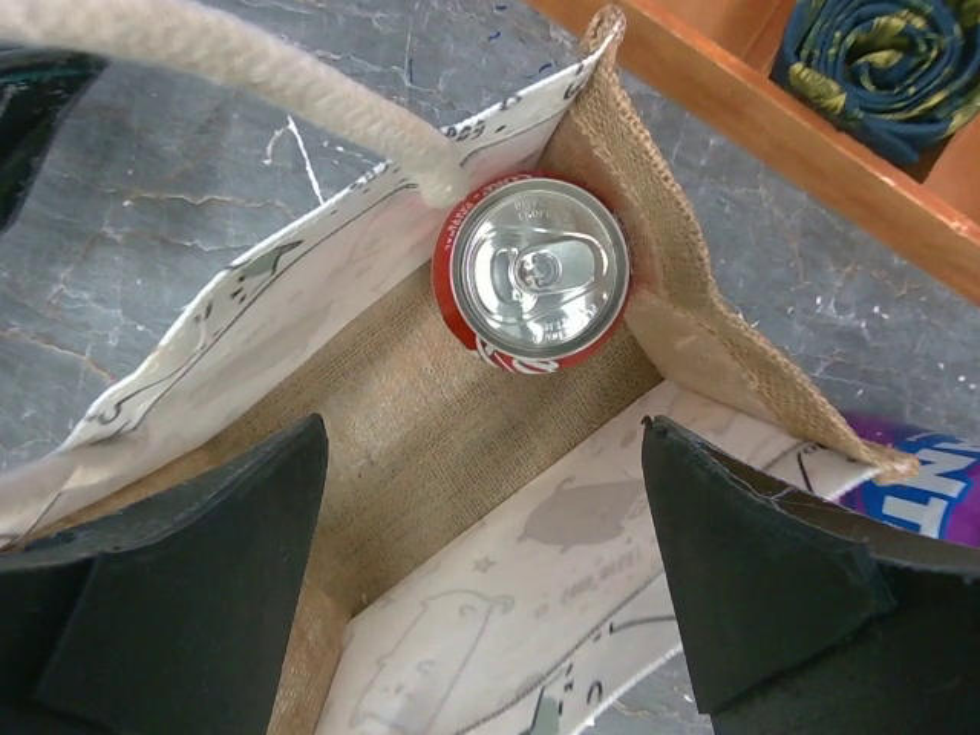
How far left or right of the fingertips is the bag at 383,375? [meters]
left by 0.049 meters
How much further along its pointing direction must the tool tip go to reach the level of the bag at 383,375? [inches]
3.9 inches
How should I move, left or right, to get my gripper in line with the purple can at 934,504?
right
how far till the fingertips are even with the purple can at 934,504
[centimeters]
1.4 centimeters
